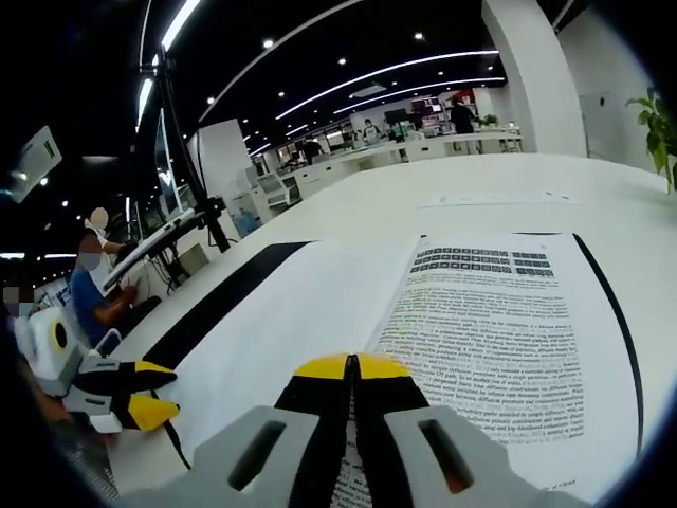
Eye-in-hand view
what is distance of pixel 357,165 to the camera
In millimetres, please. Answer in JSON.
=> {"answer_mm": 2670}
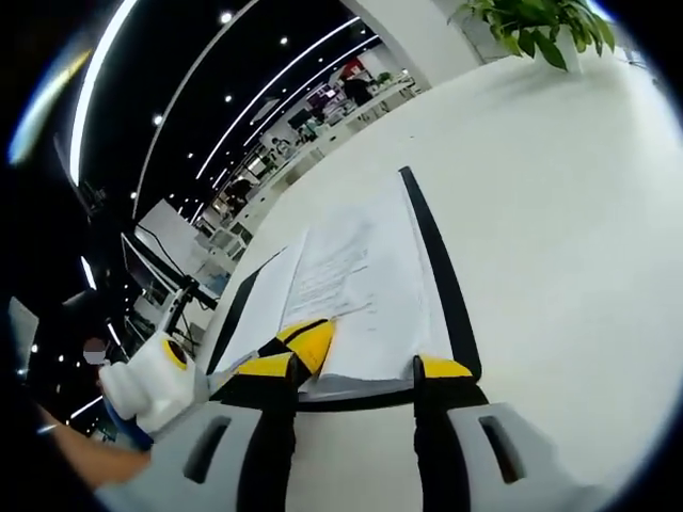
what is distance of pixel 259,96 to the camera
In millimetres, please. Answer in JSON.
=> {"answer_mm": 3736}
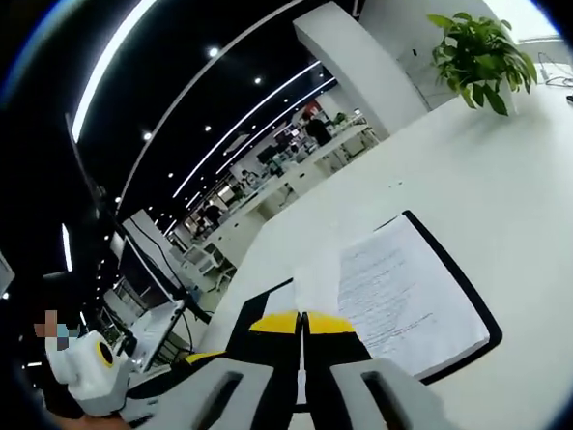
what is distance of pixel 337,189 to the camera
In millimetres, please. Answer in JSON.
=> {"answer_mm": 798}
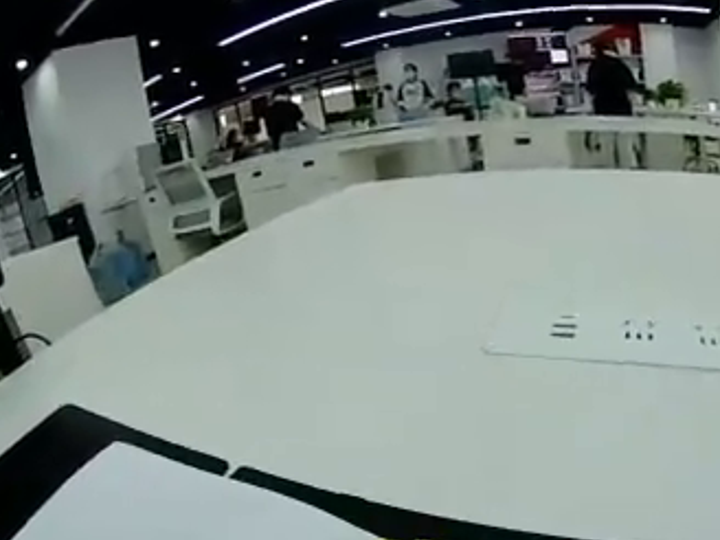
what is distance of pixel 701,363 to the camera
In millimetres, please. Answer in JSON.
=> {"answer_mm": 172}
